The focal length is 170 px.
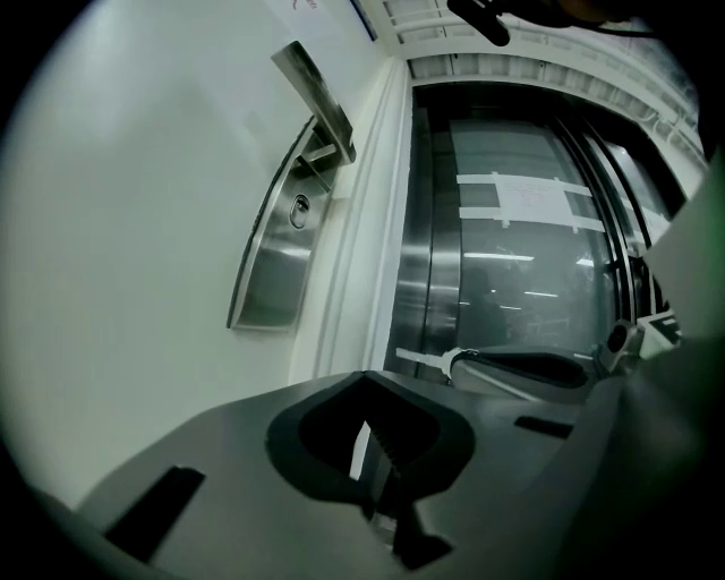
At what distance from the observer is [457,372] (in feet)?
0.379

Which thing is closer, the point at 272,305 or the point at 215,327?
the point at 215,327

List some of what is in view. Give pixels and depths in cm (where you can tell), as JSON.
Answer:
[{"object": "lever", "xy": [318, 93]}, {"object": "keyhole", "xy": [301, 207], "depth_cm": 16.8}, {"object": "thin silver key", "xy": [427, 360]}]

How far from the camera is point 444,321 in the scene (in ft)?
1.702

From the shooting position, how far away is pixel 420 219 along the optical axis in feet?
1.849

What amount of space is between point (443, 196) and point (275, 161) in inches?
26.90

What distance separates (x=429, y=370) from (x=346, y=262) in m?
0.468

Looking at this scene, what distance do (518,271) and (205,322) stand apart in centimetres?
75.1

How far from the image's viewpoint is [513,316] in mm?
444

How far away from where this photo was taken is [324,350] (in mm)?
189

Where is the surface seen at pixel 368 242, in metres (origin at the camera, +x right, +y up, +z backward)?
(0.009, 0.067, -0.252)

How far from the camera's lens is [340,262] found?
20.8 centimetres

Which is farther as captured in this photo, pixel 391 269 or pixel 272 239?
pixel 391 269

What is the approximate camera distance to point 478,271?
20.57 inches

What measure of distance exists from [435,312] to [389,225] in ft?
1.197

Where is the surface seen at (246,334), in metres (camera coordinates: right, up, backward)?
(-0.106, -0.043, -0.136)

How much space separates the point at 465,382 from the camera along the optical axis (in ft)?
0.310

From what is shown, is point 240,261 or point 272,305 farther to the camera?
point 272,305
